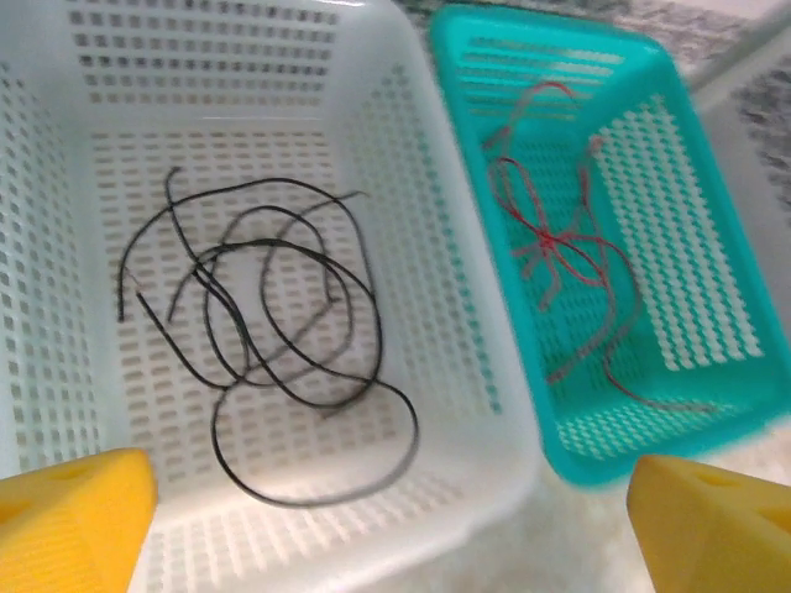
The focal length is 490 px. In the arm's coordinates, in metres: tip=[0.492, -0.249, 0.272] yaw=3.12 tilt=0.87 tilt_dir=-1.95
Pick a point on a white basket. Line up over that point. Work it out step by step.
White basket: at (309, 92)
Where the gripper would land: (238, 474)
Offset right in the picture: about 0.019 m
Offset up in the picture: about 0.282 m
Picture right, in the arm's axes = (cos(yaw), sin(yaw)) = (cos(3.12), sin(3.12)) = (-1.000, 0.022)
Picture up, in the arm's axes = (-sin(yaw), cos(yaw)) = (-0.022, -1.000)
Move = offset right * picture right + offset up * picture up = 0.019 * (-1.000, 0.022) + 0.282 * (-0.022, -1.000) = (-0.025, -0.282) m
Goal = tip + move = (0.492, -0.249) + (-0.025, -0.282) = (0.467, -0.531) m
Length of the move = sqrt((-0.025)^2 + (-0.282)^2) = 0.283 m
Lined up before the move (within 0.02 m)? 0.283 >= 0.02, so no
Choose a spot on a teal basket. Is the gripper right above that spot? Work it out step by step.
Teal basket: at (707, 342)
Where the gripper would land: (238, 474)
Offset right in the picture: about 0.385 m
Offset up in the picture: about 0.114 m
Picture right, in the arm's axes = (cos(yaw), sin(yaw)) = (cos(3.12), sin(3.12)) = (-1.000, 0.022)
Picture up, in the arm's axes = (-sin(yaw), cos(yaw)) = (-0.022, -1.000)
Move = offset right * picture right + offset up * picture up = 0.385 * (-1.000, 0.022) + 0.114 * (-0.022, -1.000) = (-0.388, -0.106) m
Goal = tip + move = (0.492, -0.249) + (-0.388, -0.106) = (0.104, -0.355) m
Length of the move = sqrt((-0.388)^2 + (-0.106)^2) = 0.402 m
Lined up (within 0.02 m)? 0.402 >= 0.02, so no
